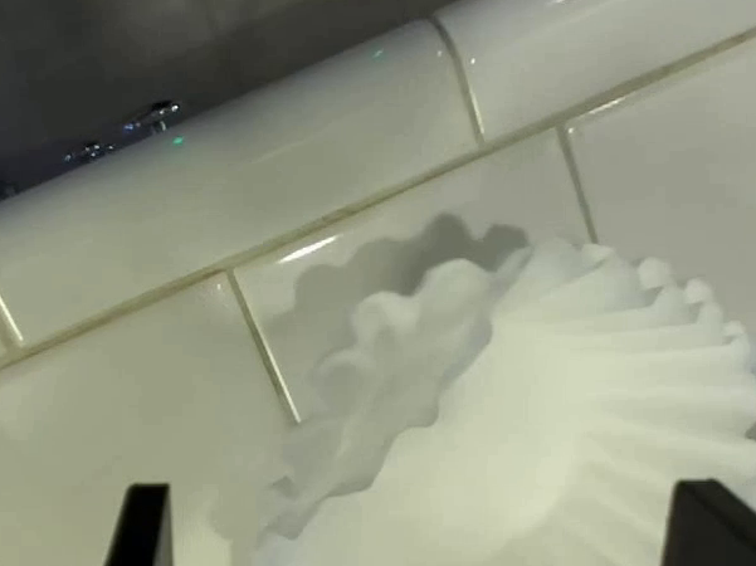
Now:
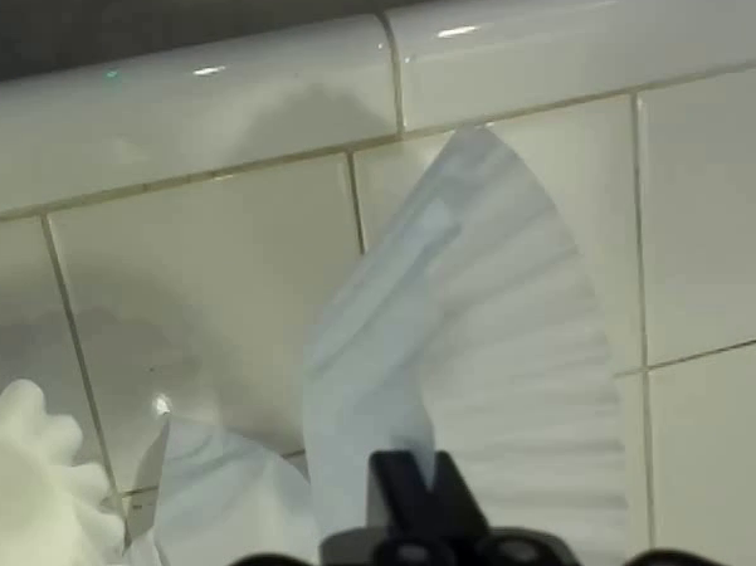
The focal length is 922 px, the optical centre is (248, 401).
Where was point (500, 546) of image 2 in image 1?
on the gripper
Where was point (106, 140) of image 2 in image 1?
[628, 18]
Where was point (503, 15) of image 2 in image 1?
out of view
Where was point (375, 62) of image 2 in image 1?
out of view
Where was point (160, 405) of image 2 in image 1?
hidden
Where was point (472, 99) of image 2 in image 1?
out of view
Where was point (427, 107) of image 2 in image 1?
out of view
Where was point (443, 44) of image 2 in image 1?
out of view
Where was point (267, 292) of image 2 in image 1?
out of view
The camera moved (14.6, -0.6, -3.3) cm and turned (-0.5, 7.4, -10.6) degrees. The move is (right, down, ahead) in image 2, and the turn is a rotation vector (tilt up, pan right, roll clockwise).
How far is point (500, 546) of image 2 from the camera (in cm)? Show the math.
In image 1: it moves with the camera, so can't triangulate
Depth by eye ~ 12.9 cm
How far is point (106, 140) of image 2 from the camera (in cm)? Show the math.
In image 1: (628, 18)
Lens distortion: small
Corrected for the turn = (628, 18) rotated by (0.5, -7.4, 10.6) degrees = (557, 89)
Parallax in x = 557 - 106 = 451 px
Pixels from centre = 557 - 248 = 309 px
Depth = (focal length * move right - pixels from centre * move ahead) / parallax = (922 * 14.6 - 309 * (-3.3)) / 451 = (13461.2 - (-1019.7)) / 451 = 14480.9 / 451 = 32.1 cm
